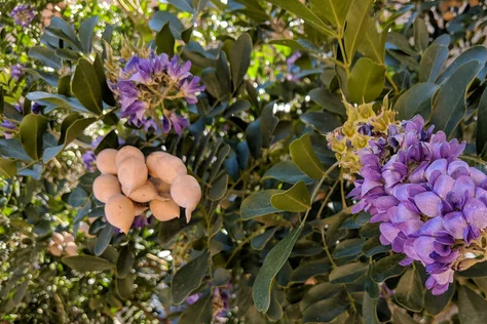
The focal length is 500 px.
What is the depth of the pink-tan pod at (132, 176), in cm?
41.9
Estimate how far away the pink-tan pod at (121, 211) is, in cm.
41.9
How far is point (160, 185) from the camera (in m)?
0.445
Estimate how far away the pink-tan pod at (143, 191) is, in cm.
42.7
